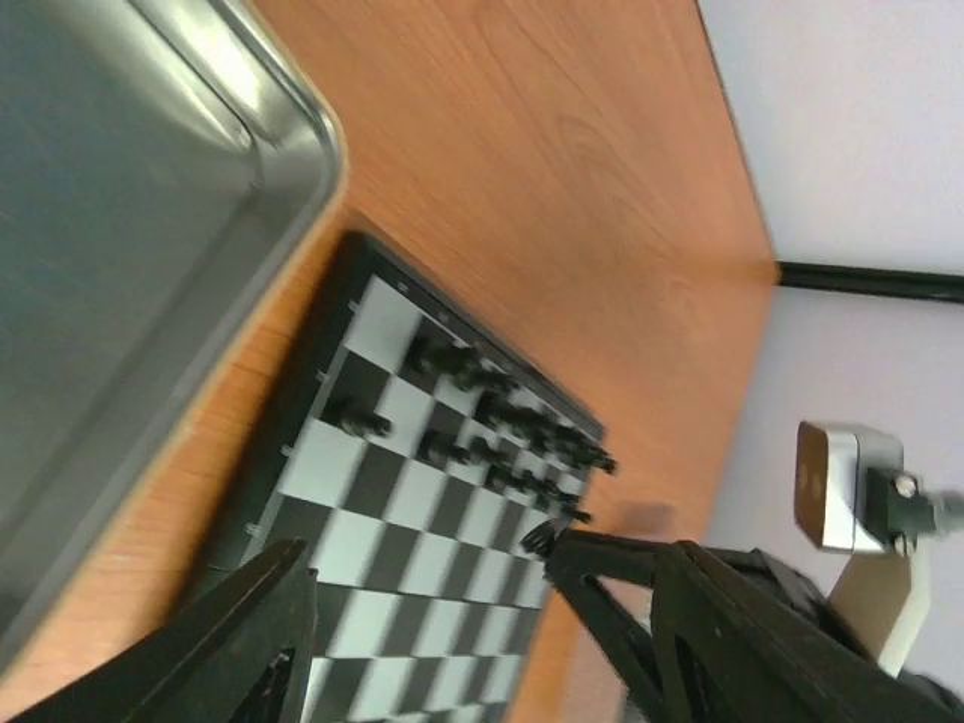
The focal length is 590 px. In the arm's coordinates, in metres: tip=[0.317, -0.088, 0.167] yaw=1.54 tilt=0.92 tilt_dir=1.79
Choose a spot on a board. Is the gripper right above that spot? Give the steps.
Board: at (433, 594)
Where the gripper would land: (139, 415)
Gap right in the picture ≈ 0.134 m
Gap up in the picture ≈ -0.139 m
Picture right, in the arm's axes = (cos(yaw), sin(yaw)) = (cos(1.54), sin(1.54)) = (0.031, 1.000)
Picture up, in the arm's axes = (-sin(yaw), cos(yaw)) = (-1.000, 0.031)
Move = gap right × picture right + gap up × picture up = 0.134 × (0.031, 1.000) + (-0.139) × (-1.000, 0.031) = (0.143, 0.130) m
Target = tip + move = (0.317, -0.088) + (0.143, 0.130) = (0.460, 0.042) m
Distance to move = √(0.143² + 0.130²) = 0.193 m
Lined up (within 0.02 m)? 0.193 ≥ 0.02, so no
